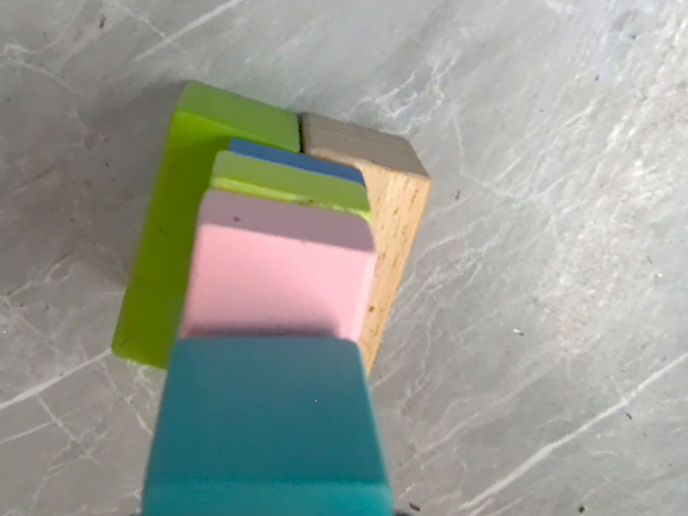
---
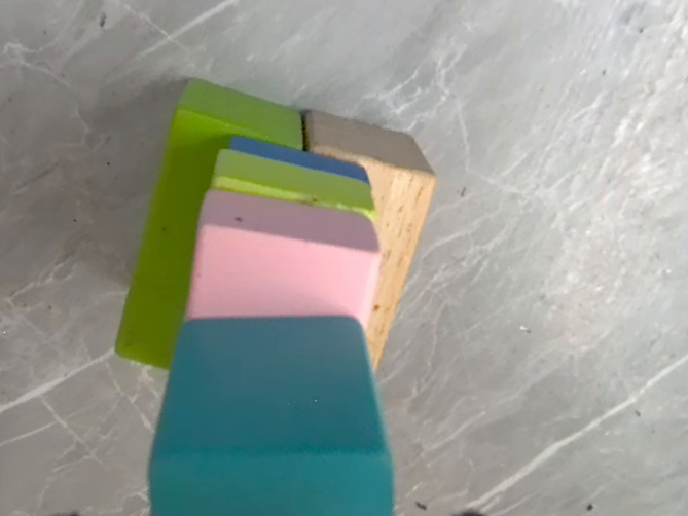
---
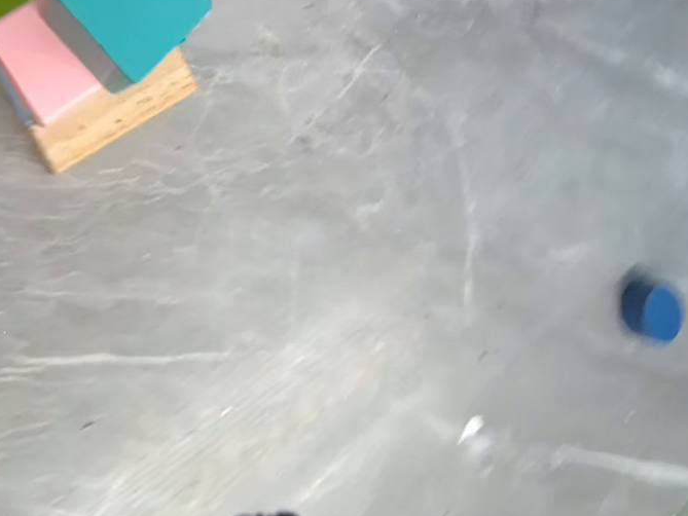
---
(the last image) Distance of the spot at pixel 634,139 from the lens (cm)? Measured from the camera, the spot at pixel 634,139 is 39.9 centimeters away.
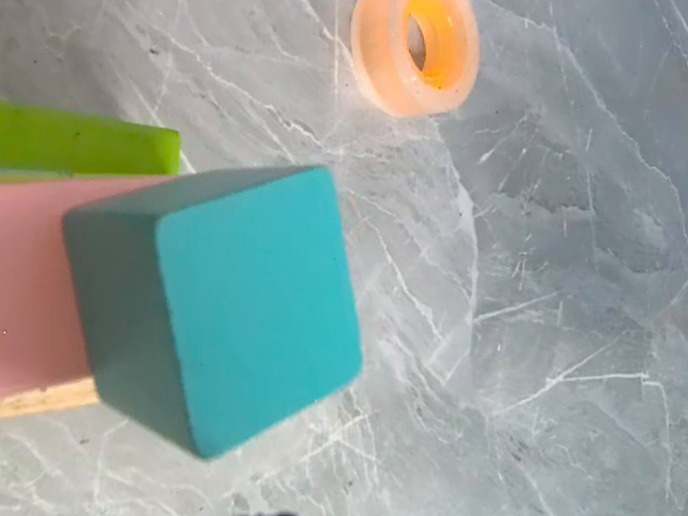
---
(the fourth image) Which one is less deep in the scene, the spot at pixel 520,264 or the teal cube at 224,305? Of the spot at pixel 520,264 and the teal cube at 224,305, the camera is closer to the teal cube at 224,305.
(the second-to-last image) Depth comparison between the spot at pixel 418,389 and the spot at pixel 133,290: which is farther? Ranking the spot at pixel 418,389 and the spot at pixel 133,290 by depth, the farther comes out as the spot at pixel 418,389.
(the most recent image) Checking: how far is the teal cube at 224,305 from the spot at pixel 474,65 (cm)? The distance from the teal cube at 224,305 to the spot at pixel 474,65 is 20.2 centimeters.
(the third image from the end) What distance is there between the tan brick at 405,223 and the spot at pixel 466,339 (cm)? In the real scene, the tan brick at 405,223 and the spot at pixel 466,339 are separated by 6.0 centimeters, point to point.
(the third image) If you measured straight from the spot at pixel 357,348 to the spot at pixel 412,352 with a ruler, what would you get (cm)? The distance separating the spot at pixel 357,348 and the spot at pixel 412,352 is roughly 3.0 centimeters.
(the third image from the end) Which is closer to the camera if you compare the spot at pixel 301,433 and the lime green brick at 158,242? Of the spot at pixel 301,433 and the lime green brick at 158,242, nearest the camera position is the spot at pixel 301,433.
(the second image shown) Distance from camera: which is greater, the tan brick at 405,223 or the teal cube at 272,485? Of the two, the tan brick at 405,223 and the teal cube at 272,485, the farther is the tan brick.
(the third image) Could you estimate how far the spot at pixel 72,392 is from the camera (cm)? The estimated depth of the spot at pixel 72,392 from the camera is 26.3 centimeters.
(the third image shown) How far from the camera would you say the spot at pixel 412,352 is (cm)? The scene depth at the spot at pixel 412,352 is 33.7 centimeters.
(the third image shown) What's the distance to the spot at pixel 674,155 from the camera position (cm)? The distance between the lens and the spot at pixel 674,155 is 41.5 centimeters.
